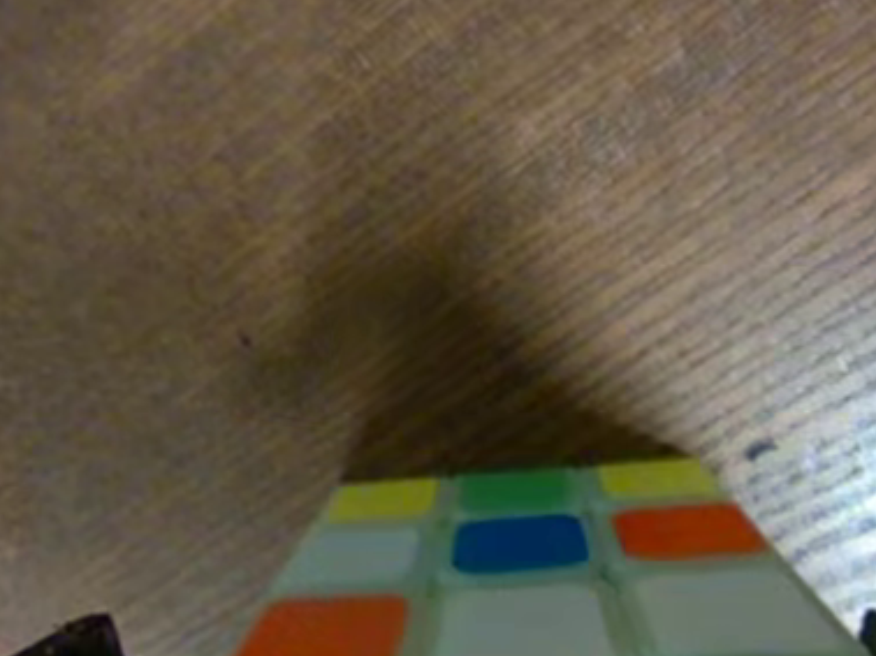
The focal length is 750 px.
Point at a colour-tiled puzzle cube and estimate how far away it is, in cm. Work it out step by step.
Location: (541, 636)
Endpoints: (249, 631), (844, 631)
Size in pixels = 844 - 249 = 595 px
Real size ≈ 5.5 cm
Distance from the camera = focal length × real size / size in pixels = 750 × 5.5 / 595 = 6.9 cm
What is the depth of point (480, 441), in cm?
11.4
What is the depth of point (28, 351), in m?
0.12
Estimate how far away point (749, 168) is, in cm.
10.4
